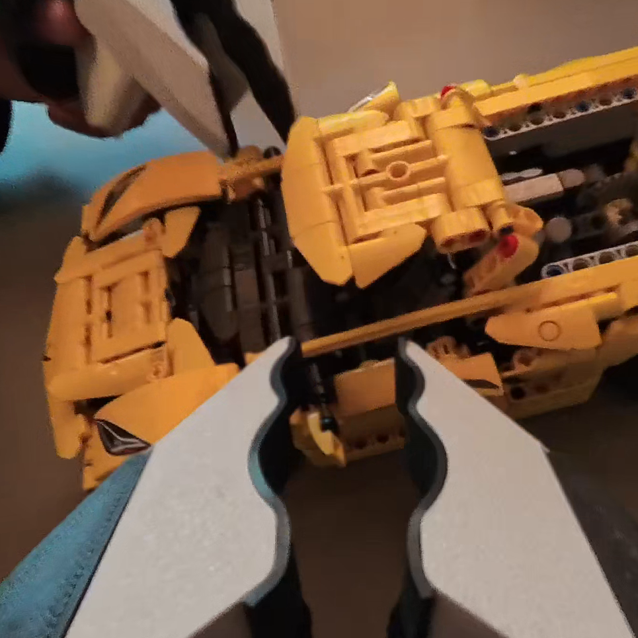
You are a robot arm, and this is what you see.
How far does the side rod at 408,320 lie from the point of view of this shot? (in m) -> 0.156 metres
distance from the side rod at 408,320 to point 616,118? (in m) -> 0.114 metres
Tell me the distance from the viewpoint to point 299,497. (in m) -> 0.191 metres
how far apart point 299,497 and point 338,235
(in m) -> 0.096 metres
